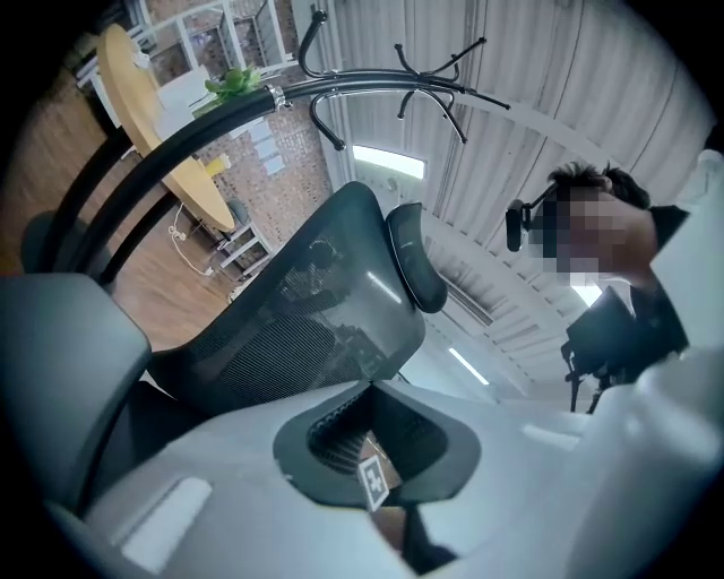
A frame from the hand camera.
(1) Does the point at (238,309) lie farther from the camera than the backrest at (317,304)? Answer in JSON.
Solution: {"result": false}
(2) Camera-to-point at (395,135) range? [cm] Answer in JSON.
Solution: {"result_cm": 170}
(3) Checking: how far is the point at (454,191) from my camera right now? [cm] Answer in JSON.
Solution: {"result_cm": 181}
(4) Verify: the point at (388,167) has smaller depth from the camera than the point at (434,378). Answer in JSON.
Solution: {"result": true}
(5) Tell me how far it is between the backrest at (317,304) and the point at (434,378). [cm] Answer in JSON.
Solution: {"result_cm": 442}
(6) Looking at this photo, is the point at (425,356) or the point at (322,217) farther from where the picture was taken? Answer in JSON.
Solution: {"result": "point at (425,356)"}
